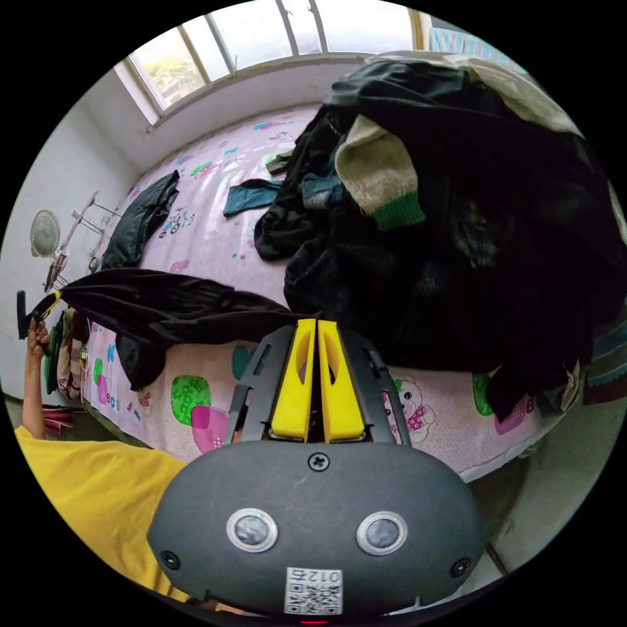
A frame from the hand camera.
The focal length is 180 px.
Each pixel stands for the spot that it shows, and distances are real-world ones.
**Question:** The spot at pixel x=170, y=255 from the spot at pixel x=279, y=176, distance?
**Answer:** 50.0 cm.

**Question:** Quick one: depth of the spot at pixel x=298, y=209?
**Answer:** 43.8 cm.

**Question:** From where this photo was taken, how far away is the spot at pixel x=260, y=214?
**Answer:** 50.5 cm.

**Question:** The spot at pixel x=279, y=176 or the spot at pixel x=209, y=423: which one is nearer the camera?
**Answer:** The spot at pixel x=209, y=423.

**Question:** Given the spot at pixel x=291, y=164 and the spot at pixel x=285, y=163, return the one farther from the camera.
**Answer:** The spot at pixel x=285, y=163.

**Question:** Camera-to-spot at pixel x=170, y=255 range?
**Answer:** 53.2 cm.

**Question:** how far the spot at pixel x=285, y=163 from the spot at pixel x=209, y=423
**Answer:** 87.0 cm.

